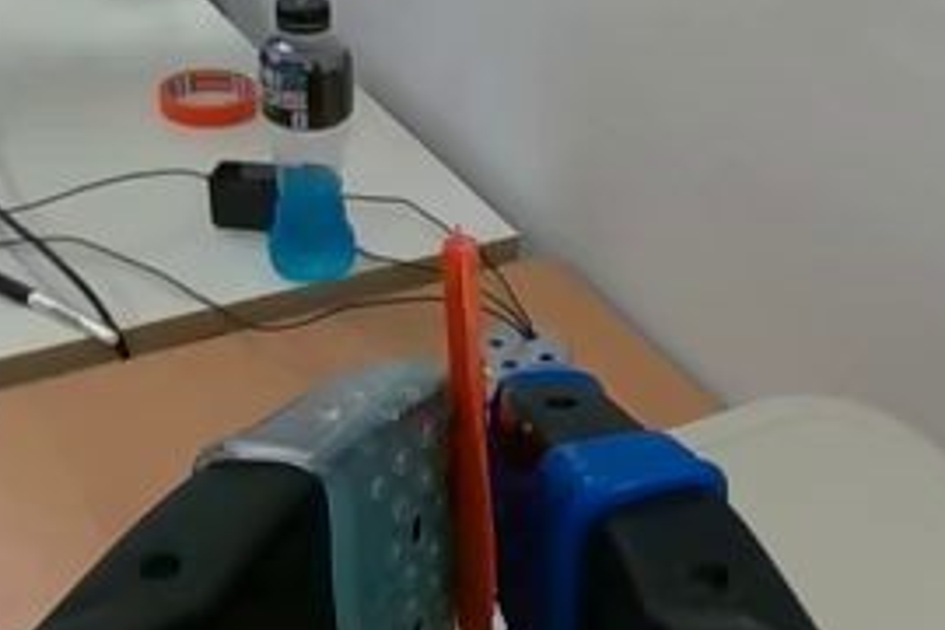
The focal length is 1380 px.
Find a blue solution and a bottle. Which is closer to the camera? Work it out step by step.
Blue solution: pixel (313, 236), depth ≈ 106.9 cm
Bottle: pixel (302, 61), depth ≈ 96.9 cm
Depths: 96.9 < 106.9
Answer: bottle
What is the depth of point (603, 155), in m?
1.062
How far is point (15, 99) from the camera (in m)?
1.269
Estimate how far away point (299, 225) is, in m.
1.065
